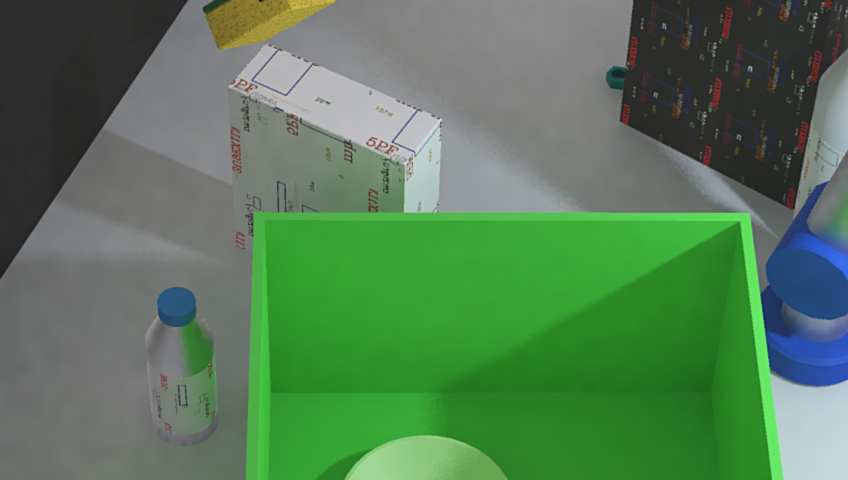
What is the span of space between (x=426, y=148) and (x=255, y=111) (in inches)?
5.66

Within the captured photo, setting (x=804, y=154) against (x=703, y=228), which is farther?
(x=804, y=154)

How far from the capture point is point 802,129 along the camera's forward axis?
2.28 m

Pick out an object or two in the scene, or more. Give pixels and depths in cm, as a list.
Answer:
- nut (616, 73): 245.6 cm

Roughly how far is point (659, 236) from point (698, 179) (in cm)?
32.1

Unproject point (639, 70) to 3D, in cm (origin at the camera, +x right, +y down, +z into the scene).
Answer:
(19.0, -14.9, 236.1)

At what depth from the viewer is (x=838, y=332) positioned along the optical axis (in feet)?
7.26

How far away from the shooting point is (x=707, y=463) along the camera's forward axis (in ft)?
7.14

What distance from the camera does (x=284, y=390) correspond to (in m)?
2.21

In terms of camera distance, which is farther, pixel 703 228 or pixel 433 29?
pixel 433 29

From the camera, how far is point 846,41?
225.2cm

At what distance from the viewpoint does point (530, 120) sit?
2.42 m

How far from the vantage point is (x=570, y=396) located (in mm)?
2216

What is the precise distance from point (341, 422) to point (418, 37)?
0.45 meters

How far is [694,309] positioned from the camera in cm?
213.8

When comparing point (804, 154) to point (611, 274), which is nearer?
point (611, 274)

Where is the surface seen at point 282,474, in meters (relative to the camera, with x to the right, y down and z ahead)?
(-0.114, 0.189, 2.159)

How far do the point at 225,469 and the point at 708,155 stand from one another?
532 millimetres
